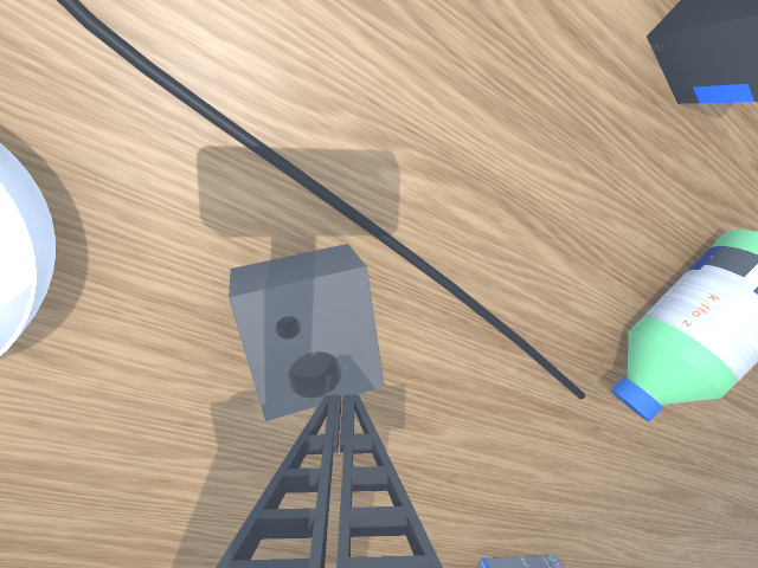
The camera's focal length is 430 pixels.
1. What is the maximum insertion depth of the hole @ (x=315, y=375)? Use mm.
19
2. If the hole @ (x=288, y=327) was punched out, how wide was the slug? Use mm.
12
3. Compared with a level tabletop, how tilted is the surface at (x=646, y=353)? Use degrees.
88
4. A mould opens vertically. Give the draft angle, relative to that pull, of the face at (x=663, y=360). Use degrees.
18
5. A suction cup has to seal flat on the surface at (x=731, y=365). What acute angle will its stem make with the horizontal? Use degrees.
77
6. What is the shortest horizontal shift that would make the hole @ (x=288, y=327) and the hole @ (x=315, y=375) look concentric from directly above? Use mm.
30
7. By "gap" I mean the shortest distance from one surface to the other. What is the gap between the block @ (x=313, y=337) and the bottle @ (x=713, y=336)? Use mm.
179
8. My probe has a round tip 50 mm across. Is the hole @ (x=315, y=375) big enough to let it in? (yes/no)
No
